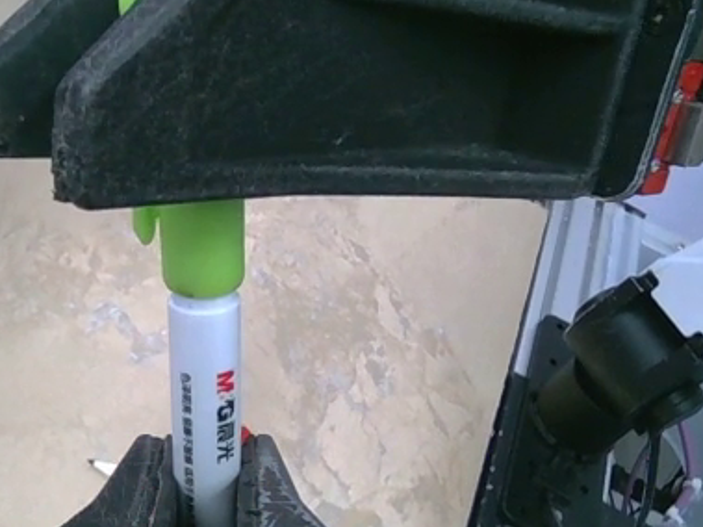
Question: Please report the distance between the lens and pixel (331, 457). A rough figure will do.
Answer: Approx. 529 millimeters

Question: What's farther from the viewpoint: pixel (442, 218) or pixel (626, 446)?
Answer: Pixel (442, 218)

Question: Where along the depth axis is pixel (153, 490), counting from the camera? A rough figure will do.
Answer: Approx. 107 millimeters

